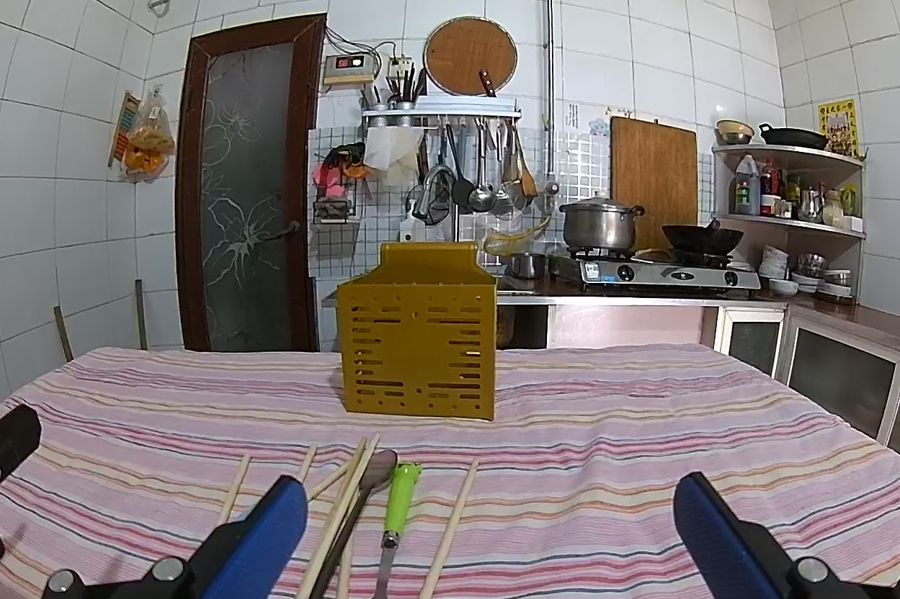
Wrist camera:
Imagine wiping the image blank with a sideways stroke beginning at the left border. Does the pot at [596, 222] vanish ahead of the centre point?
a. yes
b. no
b.
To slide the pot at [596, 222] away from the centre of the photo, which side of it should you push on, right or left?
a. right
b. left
b.
